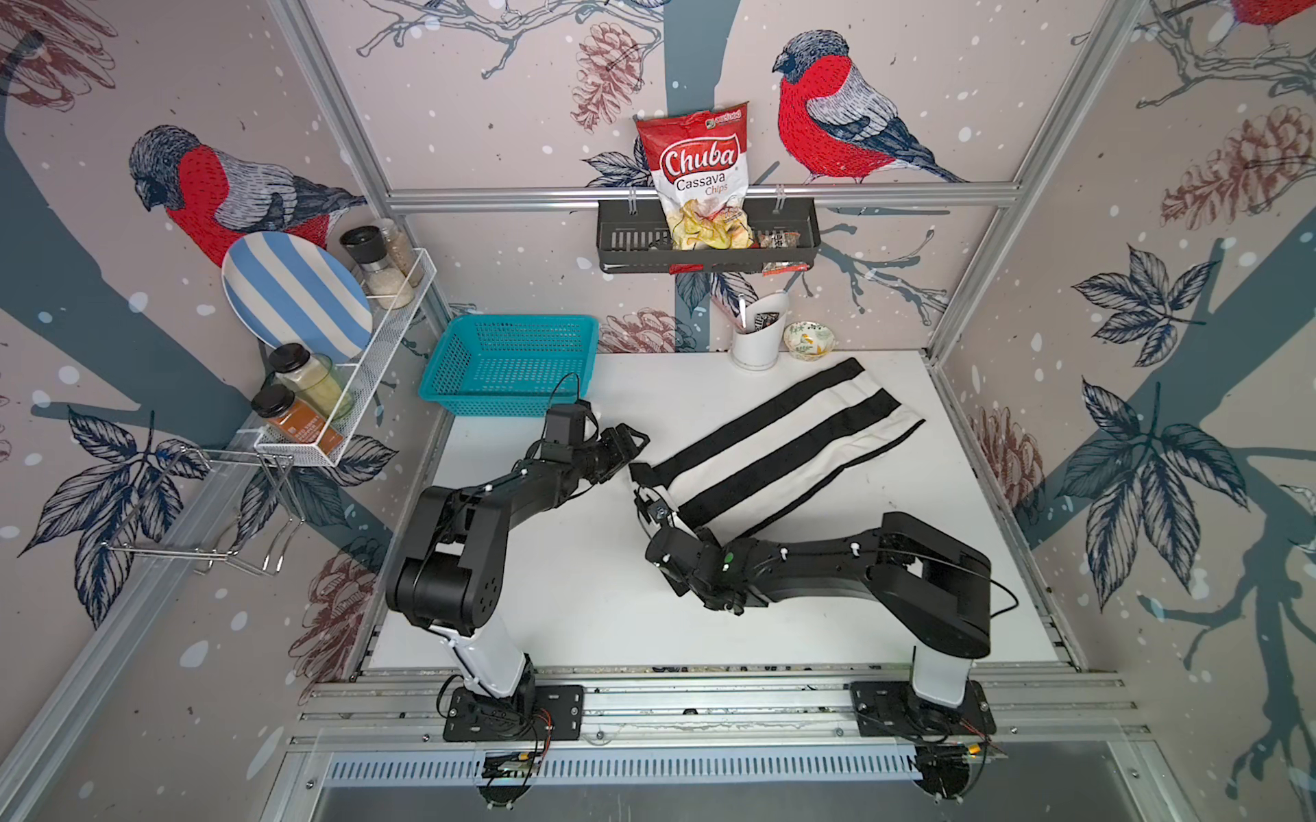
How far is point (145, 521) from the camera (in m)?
0.55
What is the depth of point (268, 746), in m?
0.69
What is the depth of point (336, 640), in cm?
83.2
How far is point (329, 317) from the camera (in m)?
0.76
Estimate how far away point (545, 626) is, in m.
0.85
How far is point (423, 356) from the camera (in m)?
1.13
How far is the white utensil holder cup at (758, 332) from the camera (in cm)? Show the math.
True size: about 18.3 cm
Opposite edges: (751, 371), (766, 294)
Apparent size = sqrt((766 - 751)^2 + (371 - 294)^2) = 78 px
Focal length: about 500 px
Distance from the camera = focal length * true size / apparent size = 500 * 18.3 / 78 = 117.3 cm
